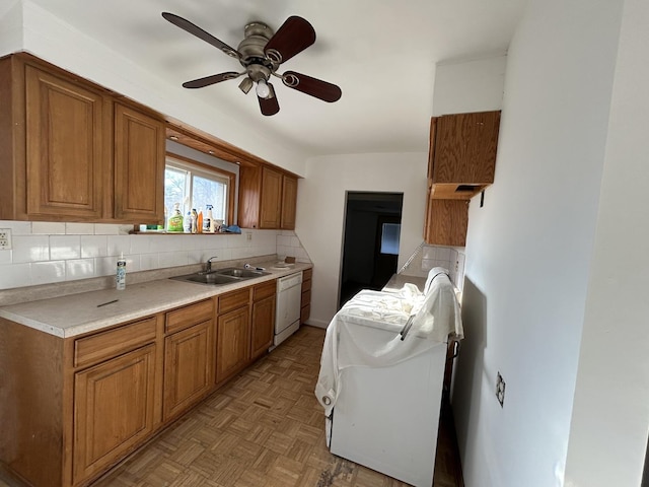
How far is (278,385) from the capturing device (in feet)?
7.77

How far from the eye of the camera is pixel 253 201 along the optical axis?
3084 millimetres

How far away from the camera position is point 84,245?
1750 millimetres

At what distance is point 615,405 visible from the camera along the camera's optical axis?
52 cm

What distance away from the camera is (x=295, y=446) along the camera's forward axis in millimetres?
1729

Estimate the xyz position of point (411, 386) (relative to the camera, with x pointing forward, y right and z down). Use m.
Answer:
(1.48, 0.48, 0.79)

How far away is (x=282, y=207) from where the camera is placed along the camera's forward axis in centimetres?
349

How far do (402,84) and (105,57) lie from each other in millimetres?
1738

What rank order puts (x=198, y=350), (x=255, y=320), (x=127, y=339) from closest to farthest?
1. (x=127, y=339)
2. (x=198, y=350)
3. (x=255, y=320)

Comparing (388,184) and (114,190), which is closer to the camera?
(114,190)

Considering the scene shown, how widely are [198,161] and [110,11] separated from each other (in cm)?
144

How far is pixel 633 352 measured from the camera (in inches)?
20.0

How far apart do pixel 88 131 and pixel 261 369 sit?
7.46 feet

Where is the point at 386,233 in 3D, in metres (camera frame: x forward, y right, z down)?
(4.86, 1.14, -0.18)

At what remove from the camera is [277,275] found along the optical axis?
2904 mm

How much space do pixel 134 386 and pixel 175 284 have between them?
779mm

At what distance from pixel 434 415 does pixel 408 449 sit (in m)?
0.27

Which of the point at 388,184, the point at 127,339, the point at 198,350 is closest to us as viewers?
the point at 127,339

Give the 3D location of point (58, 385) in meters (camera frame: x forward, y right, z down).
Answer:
(1.23, -1.23, 0.65)

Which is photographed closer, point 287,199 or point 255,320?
point 255,320

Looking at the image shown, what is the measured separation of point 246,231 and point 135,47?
2.08 meters

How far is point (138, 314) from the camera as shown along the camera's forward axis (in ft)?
4.88

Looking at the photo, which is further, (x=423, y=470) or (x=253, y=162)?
(x=253, y=162)
